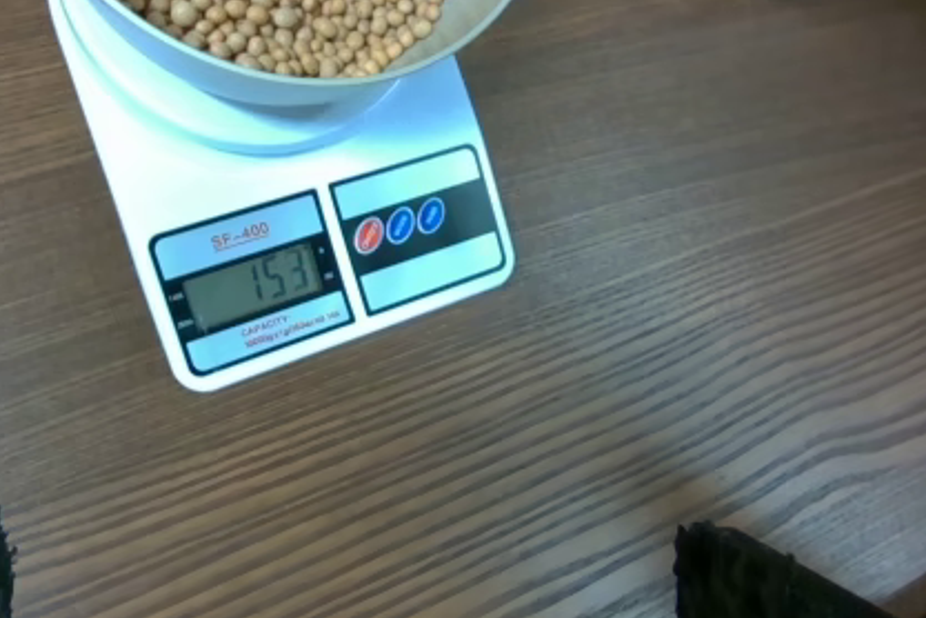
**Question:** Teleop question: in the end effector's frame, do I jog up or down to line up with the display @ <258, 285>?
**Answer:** Down

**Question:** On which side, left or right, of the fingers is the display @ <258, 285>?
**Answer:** Left

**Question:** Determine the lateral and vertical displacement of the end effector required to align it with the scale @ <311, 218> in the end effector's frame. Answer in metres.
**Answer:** 0.020 m to the left, 0.024 m down

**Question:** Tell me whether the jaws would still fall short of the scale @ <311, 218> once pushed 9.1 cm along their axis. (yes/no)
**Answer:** Yes

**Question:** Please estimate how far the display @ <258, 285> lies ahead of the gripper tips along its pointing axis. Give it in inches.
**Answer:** Approximately 7.2 in

